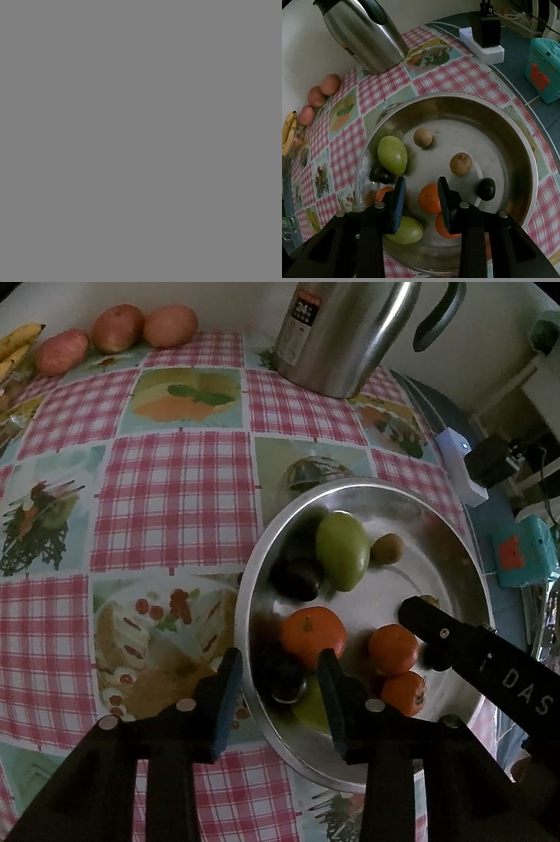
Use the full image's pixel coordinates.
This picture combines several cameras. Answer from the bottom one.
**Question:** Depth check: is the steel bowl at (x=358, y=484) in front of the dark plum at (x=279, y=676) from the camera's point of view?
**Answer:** nope

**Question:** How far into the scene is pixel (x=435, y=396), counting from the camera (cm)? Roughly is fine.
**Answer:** 38

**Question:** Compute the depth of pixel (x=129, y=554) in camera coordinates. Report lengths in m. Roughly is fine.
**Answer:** 0.16

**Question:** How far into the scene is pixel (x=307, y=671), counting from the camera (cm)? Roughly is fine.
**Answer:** 14

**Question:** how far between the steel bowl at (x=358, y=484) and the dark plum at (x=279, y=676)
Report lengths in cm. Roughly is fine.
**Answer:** 14

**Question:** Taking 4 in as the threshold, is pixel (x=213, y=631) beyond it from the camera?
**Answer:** yep

